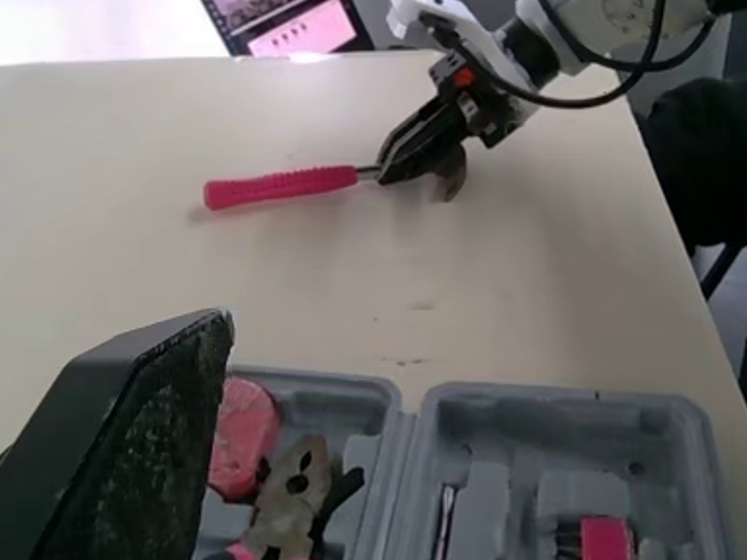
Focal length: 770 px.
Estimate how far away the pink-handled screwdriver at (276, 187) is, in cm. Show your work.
Physical size ≈ 11.4 cm
Opposite edges: (203, 196), (377, 175)
Apparent size = sqrt((377 - 203)^2 + (196 - 175)^2) = 175 px
Depth = focal length * physical size / apparent size = 770 * 11.4 / 175 = 50.2 cm
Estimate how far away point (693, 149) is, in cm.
88.0
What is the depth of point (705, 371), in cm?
34.6
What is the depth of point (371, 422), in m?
0.323
